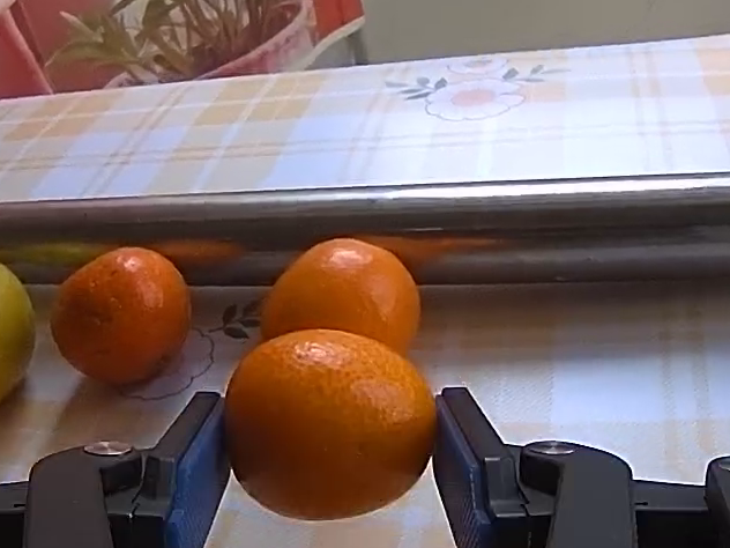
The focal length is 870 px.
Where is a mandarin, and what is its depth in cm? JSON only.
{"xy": [328, 419], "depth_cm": 12.9}
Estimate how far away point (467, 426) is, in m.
0.12
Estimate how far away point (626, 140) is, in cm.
28.7
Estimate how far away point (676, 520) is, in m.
0.08
